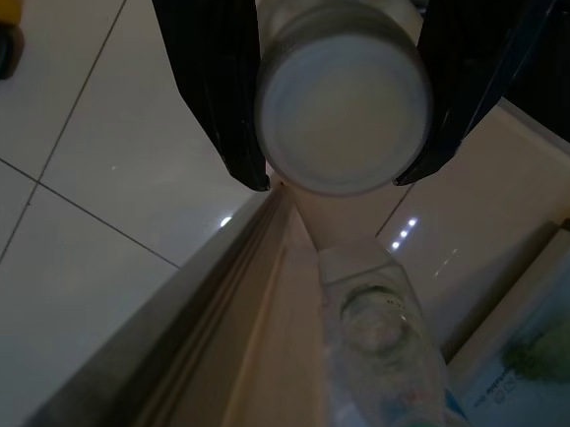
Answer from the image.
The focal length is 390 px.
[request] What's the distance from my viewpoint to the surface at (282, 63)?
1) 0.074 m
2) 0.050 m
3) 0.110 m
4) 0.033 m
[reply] 1
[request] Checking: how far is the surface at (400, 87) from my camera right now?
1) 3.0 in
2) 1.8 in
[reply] 1
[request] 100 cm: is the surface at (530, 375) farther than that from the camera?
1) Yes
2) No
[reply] 2
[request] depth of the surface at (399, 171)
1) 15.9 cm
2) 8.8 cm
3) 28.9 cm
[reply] 2
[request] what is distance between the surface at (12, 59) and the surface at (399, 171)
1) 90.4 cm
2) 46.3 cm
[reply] 1
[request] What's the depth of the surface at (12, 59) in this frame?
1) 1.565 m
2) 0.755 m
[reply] 2
